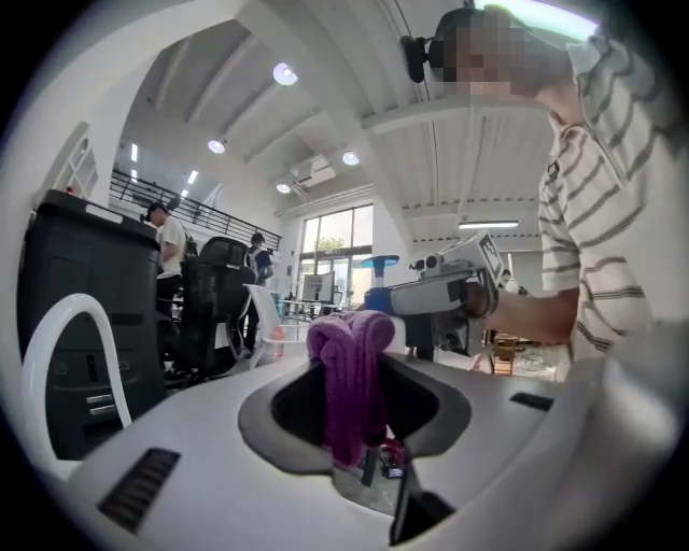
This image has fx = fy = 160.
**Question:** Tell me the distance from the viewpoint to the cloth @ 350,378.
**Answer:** 7.9 cm

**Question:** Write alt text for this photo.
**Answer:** A fisheye view of a gripper with a purple cloth in a bright, white-ceilinged workspace, with a person in a striped shirt at the right.

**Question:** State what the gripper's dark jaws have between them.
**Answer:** a purple cloth

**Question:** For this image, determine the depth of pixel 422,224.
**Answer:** 328.8 cm

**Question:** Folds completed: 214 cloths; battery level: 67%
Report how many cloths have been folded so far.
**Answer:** So far, 214 cloths have been folded.

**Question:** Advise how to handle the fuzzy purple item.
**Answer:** Pinch it firmly through the folds.

